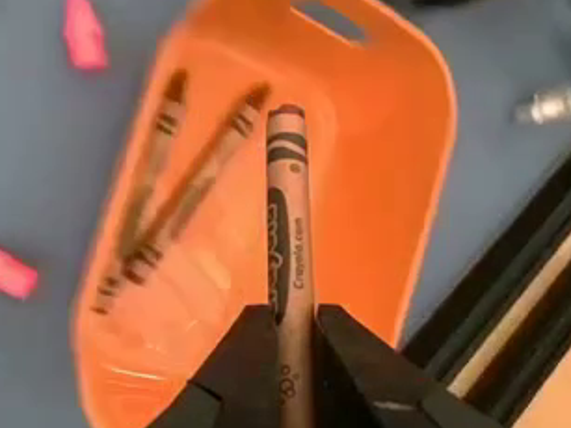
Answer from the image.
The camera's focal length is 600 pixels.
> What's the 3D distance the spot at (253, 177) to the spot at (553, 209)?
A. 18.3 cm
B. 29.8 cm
A.
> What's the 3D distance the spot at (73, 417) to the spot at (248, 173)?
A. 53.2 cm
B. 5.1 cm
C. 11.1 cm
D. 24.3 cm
C.
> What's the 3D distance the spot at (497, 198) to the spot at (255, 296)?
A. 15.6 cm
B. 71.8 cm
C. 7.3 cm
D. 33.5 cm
A.
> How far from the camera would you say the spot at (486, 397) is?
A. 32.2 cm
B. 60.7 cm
A.
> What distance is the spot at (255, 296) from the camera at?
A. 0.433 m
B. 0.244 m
B.
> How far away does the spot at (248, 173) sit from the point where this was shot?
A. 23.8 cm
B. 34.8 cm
A.
